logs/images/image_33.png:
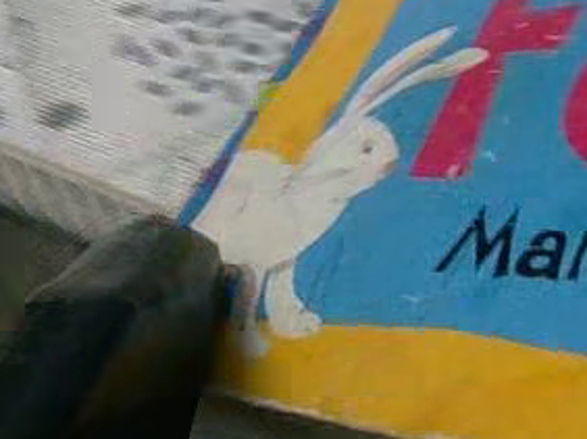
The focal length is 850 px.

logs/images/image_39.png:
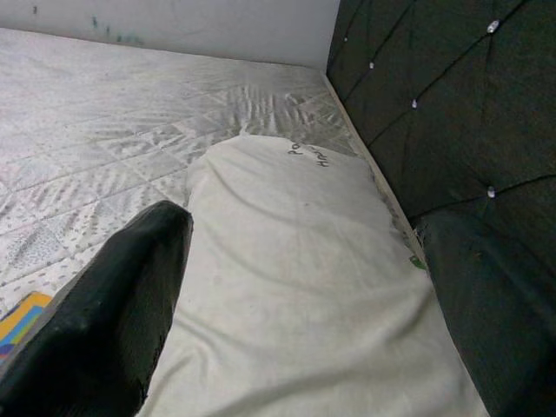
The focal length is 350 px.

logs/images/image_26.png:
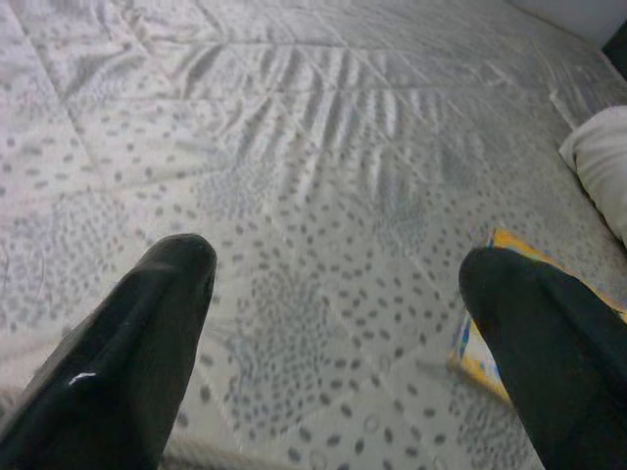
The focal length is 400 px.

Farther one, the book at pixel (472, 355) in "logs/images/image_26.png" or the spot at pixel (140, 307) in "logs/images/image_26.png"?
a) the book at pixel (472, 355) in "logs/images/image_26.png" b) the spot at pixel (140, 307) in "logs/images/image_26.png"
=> a) the book at pixel (472, 355) in "logs/images/image_26.png"
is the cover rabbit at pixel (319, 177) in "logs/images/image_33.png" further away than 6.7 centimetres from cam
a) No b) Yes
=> b) Yes
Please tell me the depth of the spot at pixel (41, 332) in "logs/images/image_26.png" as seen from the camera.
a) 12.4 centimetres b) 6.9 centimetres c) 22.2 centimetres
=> c) 22.2 centimetres
